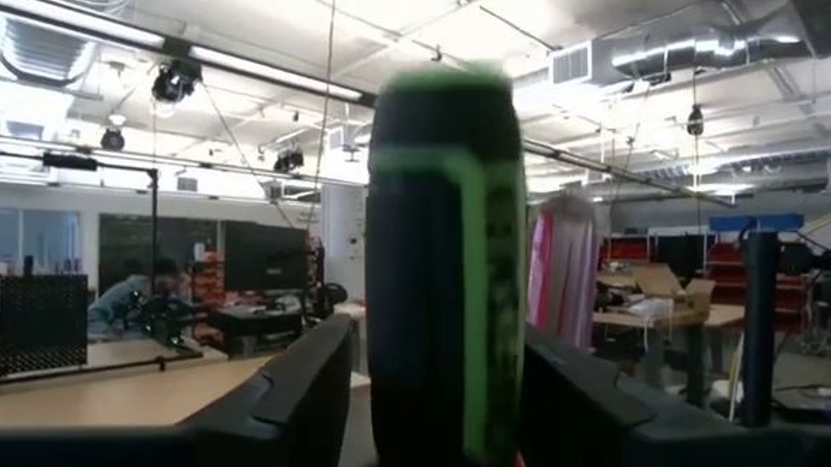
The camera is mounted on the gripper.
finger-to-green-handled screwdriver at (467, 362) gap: 3 cm
